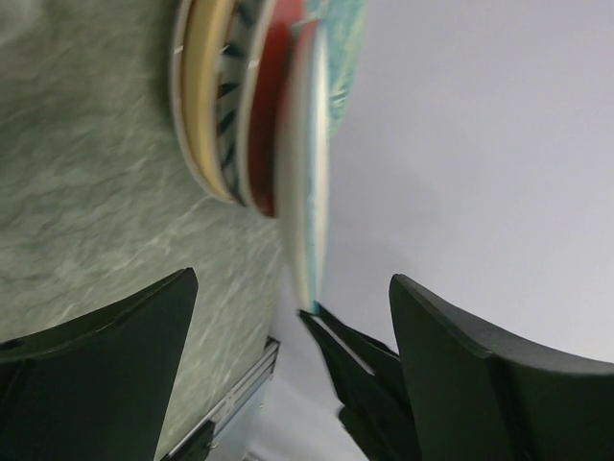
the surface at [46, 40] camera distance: 17.3 centimeters
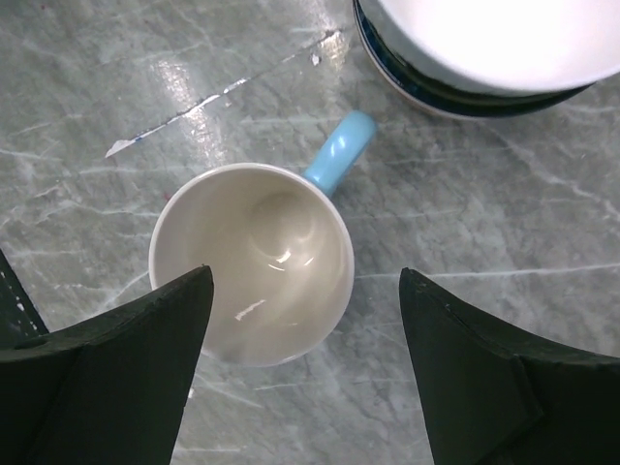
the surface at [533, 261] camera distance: 24.4 centimeters
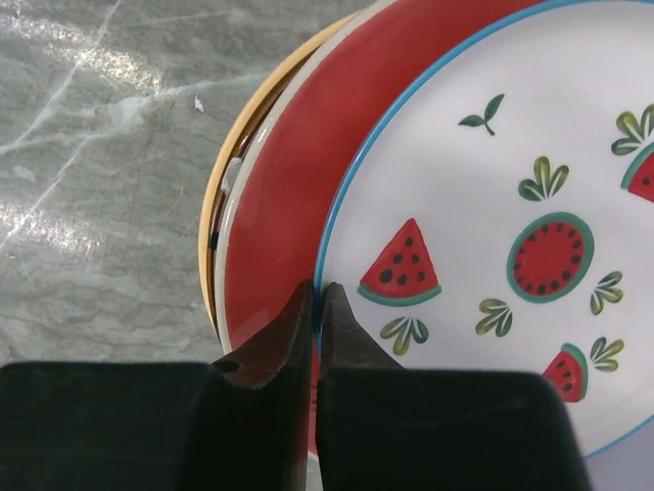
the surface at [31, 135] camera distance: 17.8 centimeters
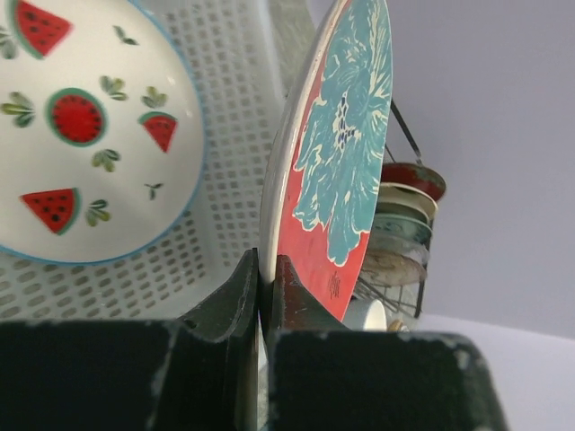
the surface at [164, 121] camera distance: 30.7 centimeters
